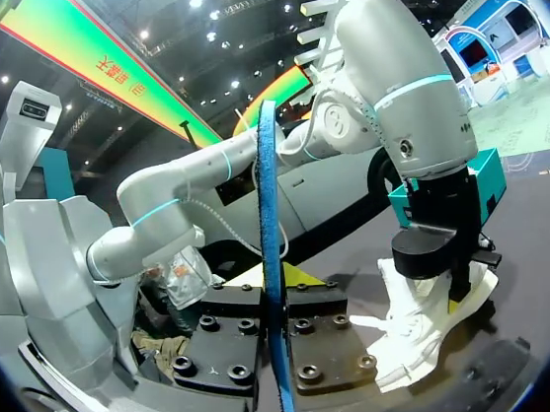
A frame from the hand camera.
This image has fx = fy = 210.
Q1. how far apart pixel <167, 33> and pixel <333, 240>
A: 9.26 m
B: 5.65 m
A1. B

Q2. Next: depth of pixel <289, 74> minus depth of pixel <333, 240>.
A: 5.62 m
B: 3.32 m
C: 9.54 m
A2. B

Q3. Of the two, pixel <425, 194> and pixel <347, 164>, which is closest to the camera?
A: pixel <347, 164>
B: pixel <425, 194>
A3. B

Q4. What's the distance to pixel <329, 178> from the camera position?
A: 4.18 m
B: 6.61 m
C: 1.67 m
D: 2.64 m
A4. D

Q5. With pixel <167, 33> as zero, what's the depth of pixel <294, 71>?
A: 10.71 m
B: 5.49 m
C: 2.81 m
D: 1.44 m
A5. C

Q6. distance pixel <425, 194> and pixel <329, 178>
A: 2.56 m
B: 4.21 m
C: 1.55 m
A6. A

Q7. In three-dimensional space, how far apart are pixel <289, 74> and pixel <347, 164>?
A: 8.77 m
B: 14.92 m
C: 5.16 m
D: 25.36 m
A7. C

